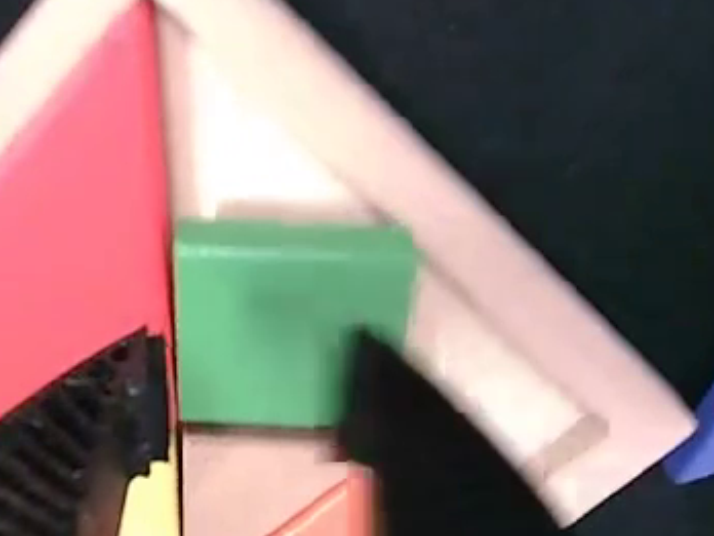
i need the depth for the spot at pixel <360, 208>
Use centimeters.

About 16 centimeters

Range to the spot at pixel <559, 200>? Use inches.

About 6 inches

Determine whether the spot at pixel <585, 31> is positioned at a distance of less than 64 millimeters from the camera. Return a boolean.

False

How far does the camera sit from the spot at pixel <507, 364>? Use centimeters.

About 17 centimeters

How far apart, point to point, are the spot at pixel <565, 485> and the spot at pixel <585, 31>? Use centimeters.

About 8 centimeters

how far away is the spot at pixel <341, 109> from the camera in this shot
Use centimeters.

About 15 centimeters

